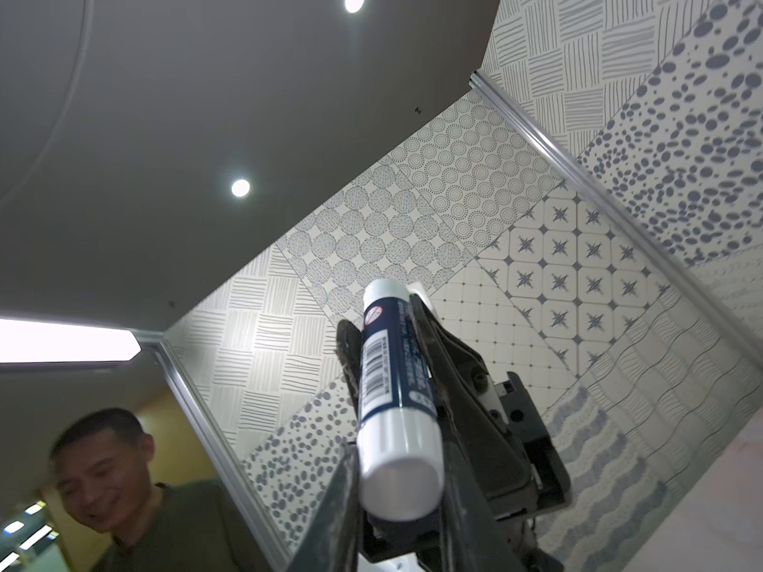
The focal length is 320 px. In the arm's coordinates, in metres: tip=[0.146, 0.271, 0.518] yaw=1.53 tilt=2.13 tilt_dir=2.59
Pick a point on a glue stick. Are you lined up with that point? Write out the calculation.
Glue stick: pixel (398, 395)
Spot straight below the gripper: (397, 462)
Offset right in the image ~ 0.011 m
Offset up in the image ~ -0.010 m, ignoring height (the point only appears above the landing spot because of the viewpoint)
Image right, in the arm's axes = (cos(yaw), sin(yaw)) = (cos(1.53), sin(1.53)) = (0.041, 0.999)
Image up, in the arm's axes = (-sin(yaw), cos(yaw)) = (-0.999, 0.041)
Move = offset right * image right + offset up * image up = 0.011 * (0.041, 0.999) + (-0.010) * (-0.999, 0.041) = (0.010, 0.011) m
Target = tip + move = (0.146, 0.271) + (0.010, 0.011) = (0.156, 0.282) m
Length of the move = sqrt(0.010**2 + 0.011**2) = 0.015 m
Lined up (within 0.02 m)? 0.015 < 0.02, so yes
